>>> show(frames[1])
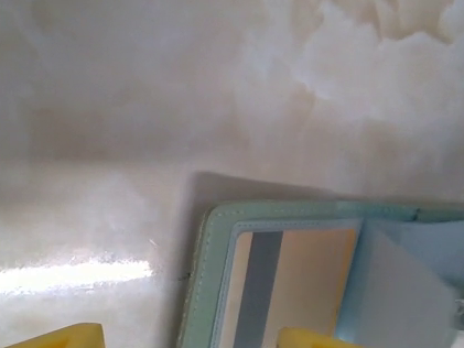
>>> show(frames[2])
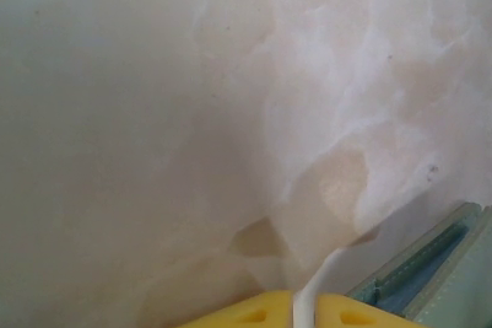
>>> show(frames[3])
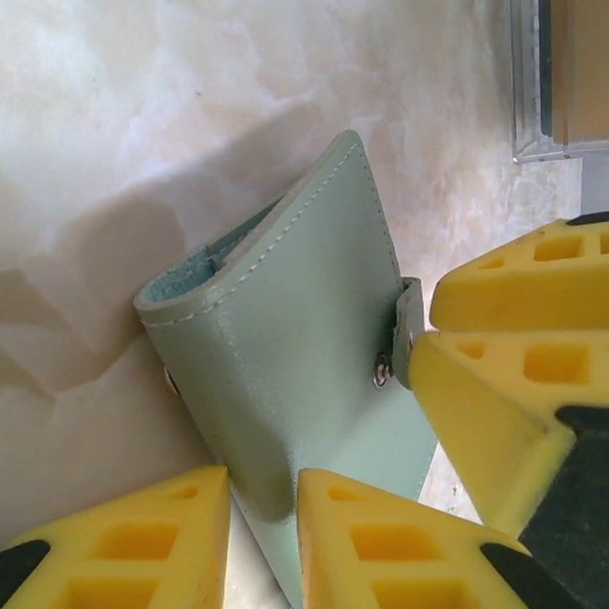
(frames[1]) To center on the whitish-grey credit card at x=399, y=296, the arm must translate right.
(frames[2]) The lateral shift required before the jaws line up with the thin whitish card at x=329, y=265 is 0.006 m right.
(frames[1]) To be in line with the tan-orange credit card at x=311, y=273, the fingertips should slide 0.046 m right.
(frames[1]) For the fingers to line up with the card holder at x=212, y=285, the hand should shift 0.007 m right.
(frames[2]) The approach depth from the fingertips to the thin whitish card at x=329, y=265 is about 0.016 m.
